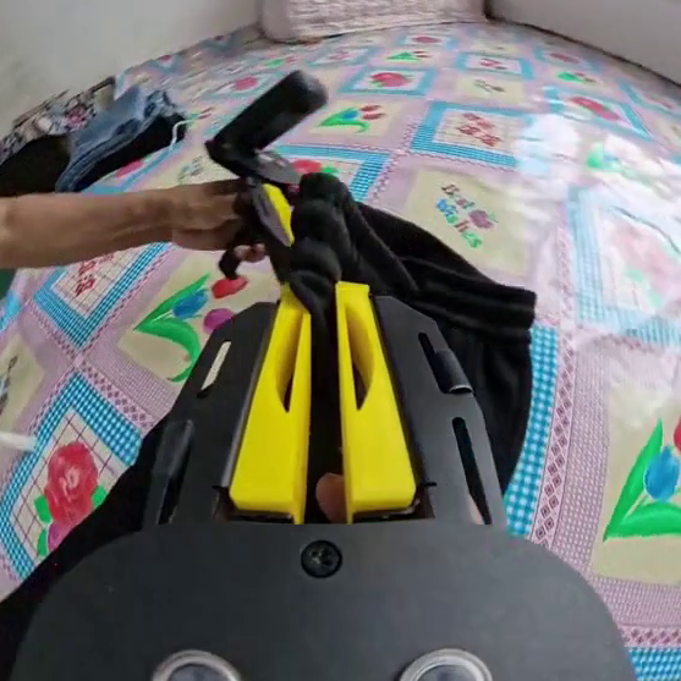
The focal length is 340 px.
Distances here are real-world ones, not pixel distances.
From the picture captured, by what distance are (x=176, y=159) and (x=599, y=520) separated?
906 millimetres

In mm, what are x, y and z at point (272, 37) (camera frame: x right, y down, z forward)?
(-295, -1325, 1130)

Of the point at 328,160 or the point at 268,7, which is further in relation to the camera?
the point at 268,7

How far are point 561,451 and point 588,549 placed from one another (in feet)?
0.30

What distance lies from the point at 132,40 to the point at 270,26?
30.50 inches

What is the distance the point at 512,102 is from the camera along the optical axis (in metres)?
0.58

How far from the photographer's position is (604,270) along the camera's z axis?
0.34 meters

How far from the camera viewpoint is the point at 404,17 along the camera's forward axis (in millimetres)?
1030

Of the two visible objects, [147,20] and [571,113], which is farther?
[147,20]

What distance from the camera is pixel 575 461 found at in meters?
0.26

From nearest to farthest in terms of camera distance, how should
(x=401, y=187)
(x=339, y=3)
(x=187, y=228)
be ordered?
1. (x=187, y=228)
2. (x=401, y=187)
3. (x=339, y=3)

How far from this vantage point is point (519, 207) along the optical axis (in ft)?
1.36

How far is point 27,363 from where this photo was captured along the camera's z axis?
41.3 cm

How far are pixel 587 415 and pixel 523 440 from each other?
0.232 feet

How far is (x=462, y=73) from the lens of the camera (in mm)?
684

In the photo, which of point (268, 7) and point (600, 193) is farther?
point (268, 7)

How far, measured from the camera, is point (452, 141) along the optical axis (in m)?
0.52

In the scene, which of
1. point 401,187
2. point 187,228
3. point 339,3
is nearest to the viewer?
point 187,228

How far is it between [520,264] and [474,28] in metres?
1.34

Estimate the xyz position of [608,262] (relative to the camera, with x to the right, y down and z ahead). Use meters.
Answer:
(0.333, -0.087, 0.346)

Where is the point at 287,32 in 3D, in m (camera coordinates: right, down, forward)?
(-0.210, -1.266, 1.059)

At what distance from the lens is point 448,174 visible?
1.536 feet

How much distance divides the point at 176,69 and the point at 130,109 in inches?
38.52
